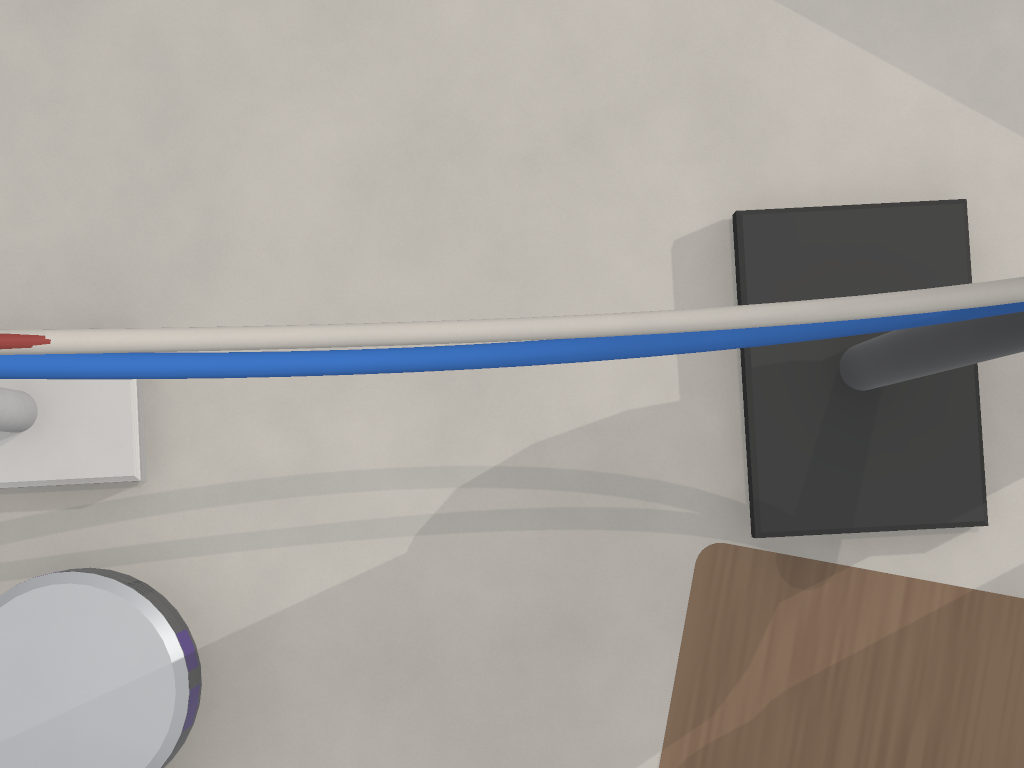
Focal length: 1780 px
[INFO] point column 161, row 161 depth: 26.6 in.
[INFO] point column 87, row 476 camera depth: 25.7 in.
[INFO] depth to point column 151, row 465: 26.3 in.
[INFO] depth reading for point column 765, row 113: 26.6 in.
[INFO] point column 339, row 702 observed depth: 26.2 in.
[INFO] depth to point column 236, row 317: 26.5 in.
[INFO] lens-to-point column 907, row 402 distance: 25.8 in.
